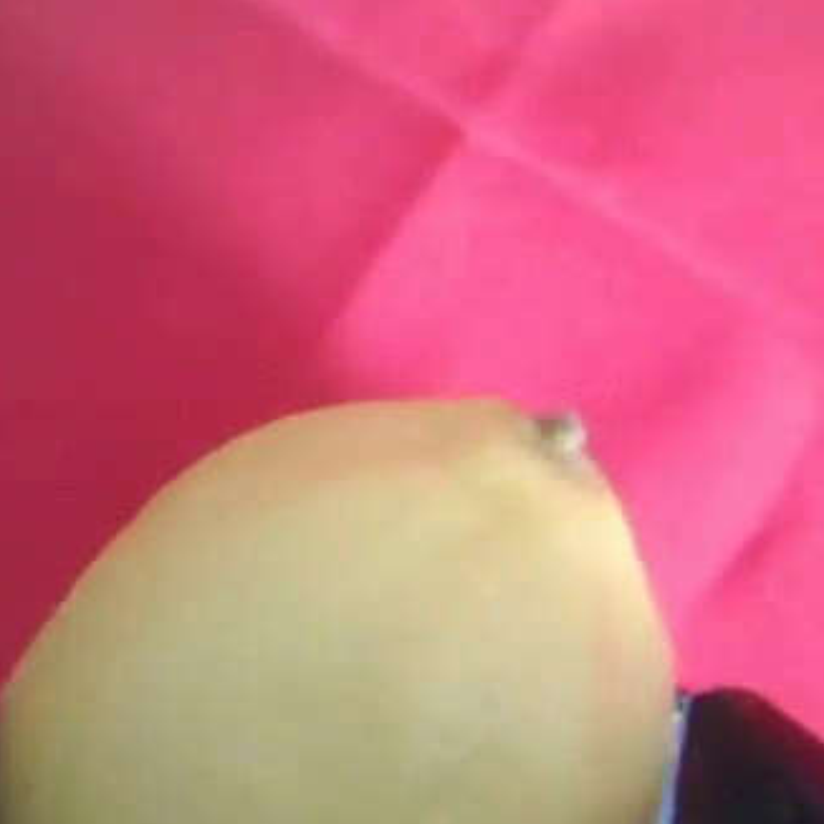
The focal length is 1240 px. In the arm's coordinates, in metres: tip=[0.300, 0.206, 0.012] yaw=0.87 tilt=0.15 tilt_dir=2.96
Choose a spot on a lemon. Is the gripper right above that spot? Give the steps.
Lemon: pixel (339, 736)
Spot straight below the gripper: (350, 782)
Gap right in the picture: about -0.001 m
Gap up in the picture: about 0.015 m
Picture right, in the arm's axes = (cos(yaw), sin(yaw)) = (cos(0.87), sin(0.87)) = (0.645, 0.764)
Picture up, in the arm's axes = (-sin(yaw), cos(yaw)) = (-0.764, 0.645)
Move = gap right * picture right + gap up * picture up = -0.001 * (0.645, 0.764) + 0.015 * (-0.764, 0.645) = (-0.012, 0.009) m
Target = tip + move = (0.300, 0.206) + (-0.012, 0.009) = (0.288, 0.215) m
Length of the move = sqrt((-0.012)^2 + 0.009^2) = 0.015 m
Lined up (within 0.02 m)? 0.015 < 0.02, so yes
